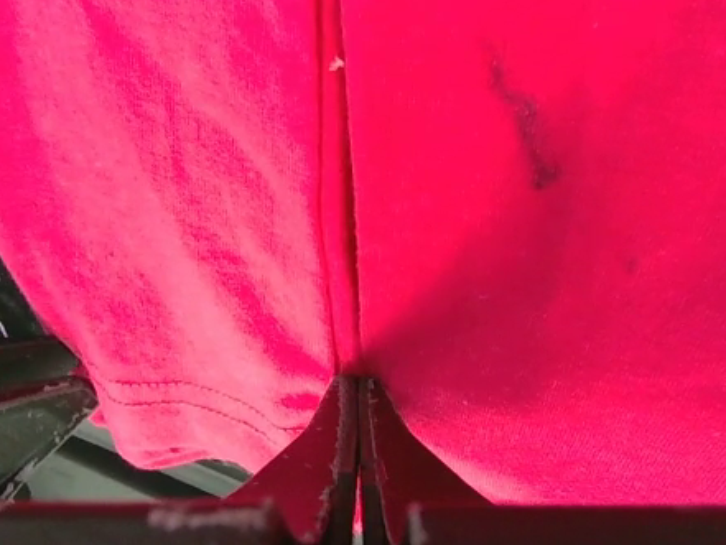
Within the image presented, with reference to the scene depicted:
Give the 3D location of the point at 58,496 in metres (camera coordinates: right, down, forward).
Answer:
(-0.141, 0.104, 0.292)

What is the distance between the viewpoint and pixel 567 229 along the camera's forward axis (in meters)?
0.101

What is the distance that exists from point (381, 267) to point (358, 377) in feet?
0.099

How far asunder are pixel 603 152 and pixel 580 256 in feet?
0.057

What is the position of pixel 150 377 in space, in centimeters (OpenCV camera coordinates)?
(-5.8, 2.9, 17.4)

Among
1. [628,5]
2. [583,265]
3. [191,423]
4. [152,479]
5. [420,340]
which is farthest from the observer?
[152,479]

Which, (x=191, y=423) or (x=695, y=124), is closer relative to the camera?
(x=695, y=124)

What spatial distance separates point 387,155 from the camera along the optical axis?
0.347 ft

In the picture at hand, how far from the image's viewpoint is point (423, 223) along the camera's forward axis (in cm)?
11.0

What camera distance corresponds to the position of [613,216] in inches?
3.83

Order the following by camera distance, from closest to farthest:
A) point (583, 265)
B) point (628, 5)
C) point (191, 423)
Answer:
point (628, 5) → point (583, 265) → point (191, 423)

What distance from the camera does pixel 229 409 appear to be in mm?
167

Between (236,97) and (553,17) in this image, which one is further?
(236,97)

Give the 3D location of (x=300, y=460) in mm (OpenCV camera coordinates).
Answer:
(-9, 28, 94)

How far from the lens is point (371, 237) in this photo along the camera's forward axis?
0.379ft

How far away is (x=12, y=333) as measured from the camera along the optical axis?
221 mm

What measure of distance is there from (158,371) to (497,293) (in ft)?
0.329

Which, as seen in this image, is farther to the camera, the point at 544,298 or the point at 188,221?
the point at 188,221

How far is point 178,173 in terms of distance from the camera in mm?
129

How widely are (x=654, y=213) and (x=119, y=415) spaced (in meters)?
0.155

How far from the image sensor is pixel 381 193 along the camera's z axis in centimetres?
11.0

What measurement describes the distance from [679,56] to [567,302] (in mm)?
41

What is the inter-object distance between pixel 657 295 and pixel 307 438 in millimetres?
60
